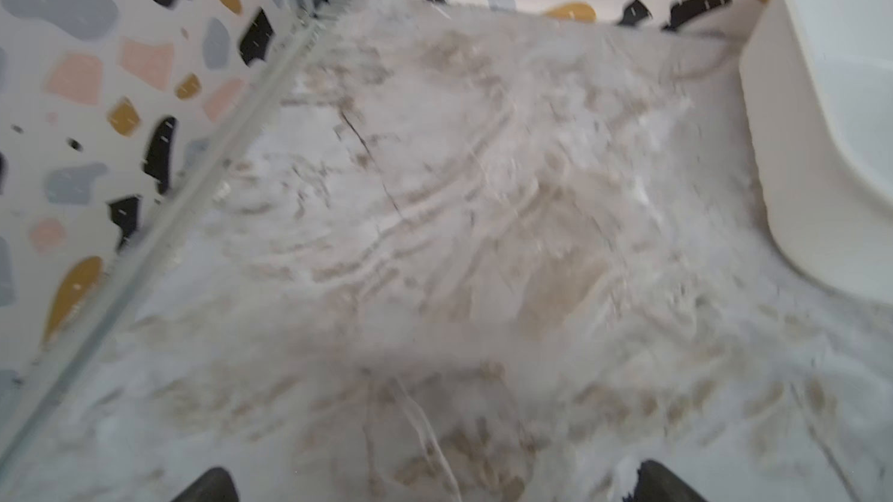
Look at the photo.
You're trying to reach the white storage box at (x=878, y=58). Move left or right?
Right.
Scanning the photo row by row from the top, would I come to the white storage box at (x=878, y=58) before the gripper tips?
Yes.
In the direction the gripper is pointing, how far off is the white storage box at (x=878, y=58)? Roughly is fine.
26 cm.
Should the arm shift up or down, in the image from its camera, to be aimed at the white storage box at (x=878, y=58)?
Up.
